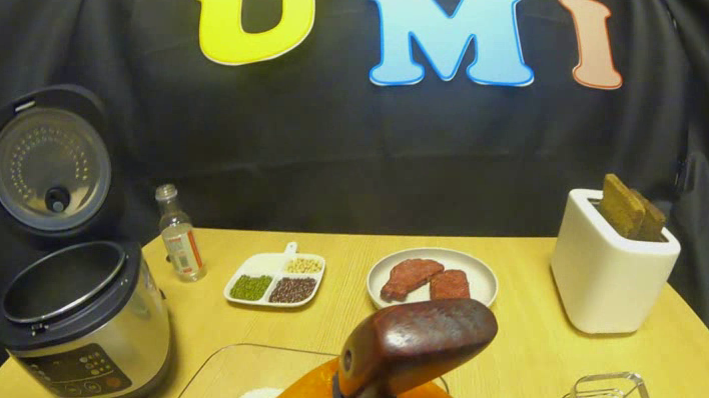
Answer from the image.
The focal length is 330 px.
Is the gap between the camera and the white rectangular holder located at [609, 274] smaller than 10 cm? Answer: nope
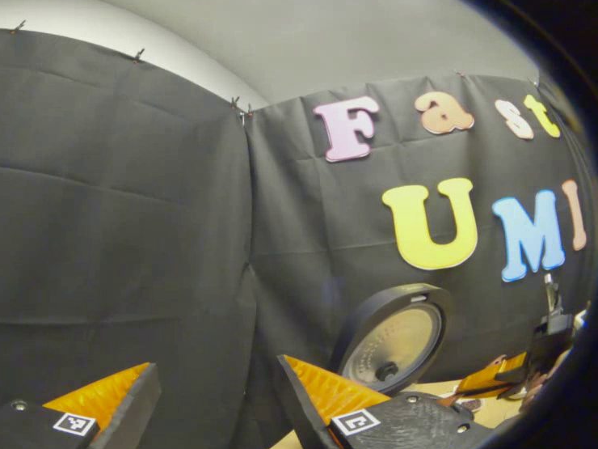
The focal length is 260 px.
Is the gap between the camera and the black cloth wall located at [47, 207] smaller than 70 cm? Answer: yep
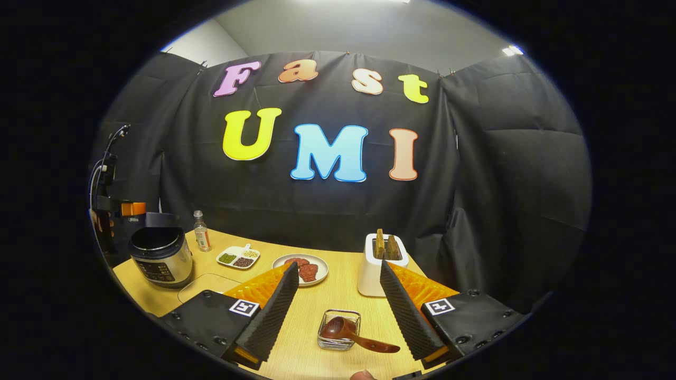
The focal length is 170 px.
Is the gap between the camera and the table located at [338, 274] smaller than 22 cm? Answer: nope
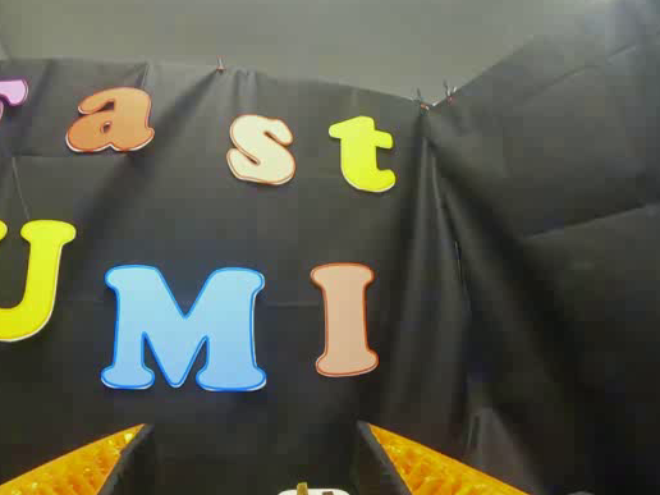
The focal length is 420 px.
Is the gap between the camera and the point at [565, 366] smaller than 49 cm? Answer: nope
